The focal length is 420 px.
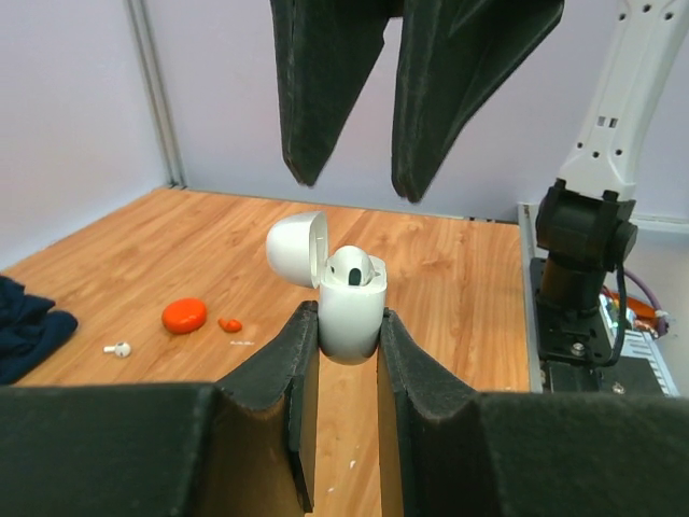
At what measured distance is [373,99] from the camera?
2.451 feet

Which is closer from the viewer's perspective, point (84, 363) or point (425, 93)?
point (425, 93)

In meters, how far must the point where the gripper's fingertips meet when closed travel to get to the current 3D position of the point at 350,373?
0.280

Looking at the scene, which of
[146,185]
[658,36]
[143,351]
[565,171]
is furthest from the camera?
[146,185]

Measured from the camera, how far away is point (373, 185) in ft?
2.725

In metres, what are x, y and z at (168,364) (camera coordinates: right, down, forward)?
(-0.187, 0.105, 0.428)

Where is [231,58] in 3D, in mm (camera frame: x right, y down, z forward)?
(-225, -383, 786)

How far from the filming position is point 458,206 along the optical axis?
2.625ft

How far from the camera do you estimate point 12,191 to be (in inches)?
24.39

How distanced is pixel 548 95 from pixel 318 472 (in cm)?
64.5

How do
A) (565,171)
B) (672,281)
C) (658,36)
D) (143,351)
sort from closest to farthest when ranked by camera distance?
1. (658,36)
2. (565,171)
3. (143,351)
4. (672,281)

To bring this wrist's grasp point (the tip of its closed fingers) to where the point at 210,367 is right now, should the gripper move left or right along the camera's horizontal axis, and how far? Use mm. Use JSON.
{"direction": "left", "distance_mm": 141}

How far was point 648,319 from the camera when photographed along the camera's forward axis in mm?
469

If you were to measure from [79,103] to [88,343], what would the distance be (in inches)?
18.30

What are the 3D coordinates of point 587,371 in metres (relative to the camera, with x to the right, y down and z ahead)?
(0.232, 0.107, 0.409)

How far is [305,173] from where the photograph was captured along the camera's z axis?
0.114 meters

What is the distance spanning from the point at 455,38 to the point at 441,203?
72.8 cm

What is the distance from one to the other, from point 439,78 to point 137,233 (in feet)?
2.318

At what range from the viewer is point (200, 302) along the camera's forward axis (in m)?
0.489

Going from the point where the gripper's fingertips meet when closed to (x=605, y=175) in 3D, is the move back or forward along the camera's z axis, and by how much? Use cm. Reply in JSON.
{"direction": "forward", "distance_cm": 23.6}

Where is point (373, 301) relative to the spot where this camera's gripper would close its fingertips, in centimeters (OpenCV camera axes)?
(0.7, -0.8, -2.9)

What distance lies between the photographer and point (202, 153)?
2.988 feet

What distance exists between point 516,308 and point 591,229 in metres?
0.135

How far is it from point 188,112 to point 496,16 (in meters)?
0.878

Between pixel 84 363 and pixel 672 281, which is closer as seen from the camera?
pixel 84 363

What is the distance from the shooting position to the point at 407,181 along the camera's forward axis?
0.320 feet

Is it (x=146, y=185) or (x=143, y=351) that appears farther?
(x=146, y=185)
